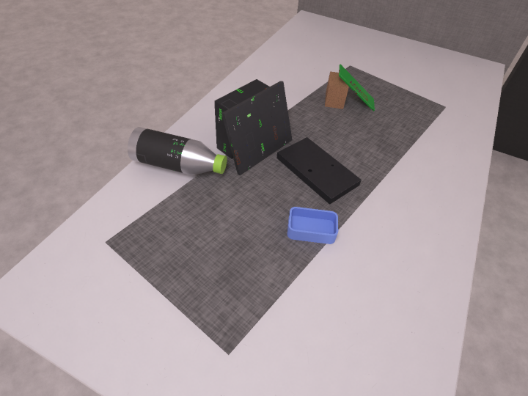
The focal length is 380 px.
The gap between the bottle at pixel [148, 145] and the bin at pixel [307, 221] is 12.8 cm.
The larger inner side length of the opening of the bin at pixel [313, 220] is 6.6 cm.
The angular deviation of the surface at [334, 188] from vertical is 90 degrees.
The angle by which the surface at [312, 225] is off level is 0 degrees.
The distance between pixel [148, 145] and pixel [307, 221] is 27.7 cm.
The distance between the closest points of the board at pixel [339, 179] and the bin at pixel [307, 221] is 3.1 cm.
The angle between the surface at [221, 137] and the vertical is 0 degrees.
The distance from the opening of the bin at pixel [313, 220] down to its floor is 1.8 cm.
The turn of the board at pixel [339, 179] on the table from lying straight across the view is 51 degrees.
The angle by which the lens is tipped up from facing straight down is 41 degrees.
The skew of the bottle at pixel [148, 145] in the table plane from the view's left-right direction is 16 degrees.
